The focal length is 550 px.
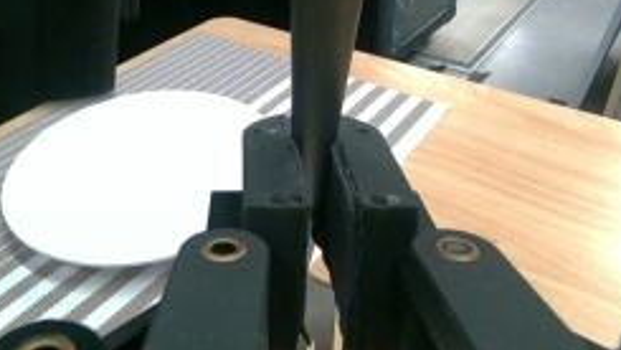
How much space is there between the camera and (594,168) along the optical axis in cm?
41.5

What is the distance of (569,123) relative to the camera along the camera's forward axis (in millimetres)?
462

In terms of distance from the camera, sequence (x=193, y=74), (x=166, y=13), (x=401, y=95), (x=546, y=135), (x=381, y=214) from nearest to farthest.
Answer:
1. (x=381, y=214)
2. (x=546, y=135)
3. (x=401, y=95)
4. (x=193, y=74)
5. (x=166, y=13)

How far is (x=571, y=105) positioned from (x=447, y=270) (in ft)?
5.925

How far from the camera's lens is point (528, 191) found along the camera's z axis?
1.297 ft

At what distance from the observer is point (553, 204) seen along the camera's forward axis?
384 mm

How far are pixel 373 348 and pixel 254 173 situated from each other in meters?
0.032

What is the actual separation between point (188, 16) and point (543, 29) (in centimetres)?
138.6

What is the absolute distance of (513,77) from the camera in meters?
1.845

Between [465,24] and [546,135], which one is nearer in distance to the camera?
[546,135]

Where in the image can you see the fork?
(323, 16)

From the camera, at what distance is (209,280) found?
0.064m

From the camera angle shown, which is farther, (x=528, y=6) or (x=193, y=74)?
(x=528, y=6)

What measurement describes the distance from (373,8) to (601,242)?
1.276 meters

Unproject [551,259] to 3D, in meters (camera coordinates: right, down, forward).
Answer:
(0.142, 0.050, 0.346)

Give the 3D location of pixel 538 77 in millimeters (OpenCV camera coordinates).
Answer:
(739, -322, 1842)

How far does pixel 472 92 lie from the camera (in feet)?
1.638

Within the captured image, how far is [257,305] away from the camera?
61 mm
